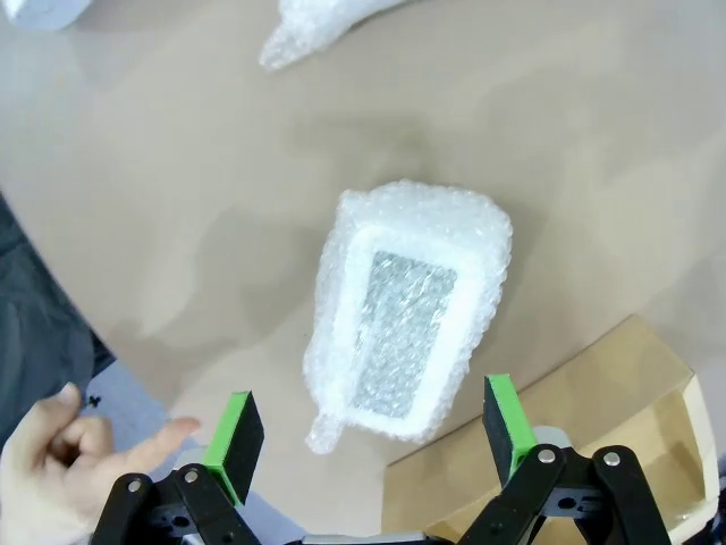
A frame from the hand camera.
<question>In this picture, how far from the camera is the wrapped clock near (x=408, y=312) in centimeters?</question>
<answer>The distance between the camera and the wrapped clock near (x=408, y=312) comes out to 20.4cm.</answer>
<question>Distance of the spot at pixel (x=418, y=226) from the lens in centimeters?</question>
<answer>The range from the camera to the spot at pixel (x=418, y=226) is 18.7cm.</answer>
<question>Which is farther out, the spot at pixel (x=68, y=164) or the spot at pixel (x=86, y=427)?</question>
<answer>Comparing the spot at pixel (x=86, y=427) and the spot at pixel (x=68, y=164), the more distant object is the spot at pixel (x=68, y=164).</answer>
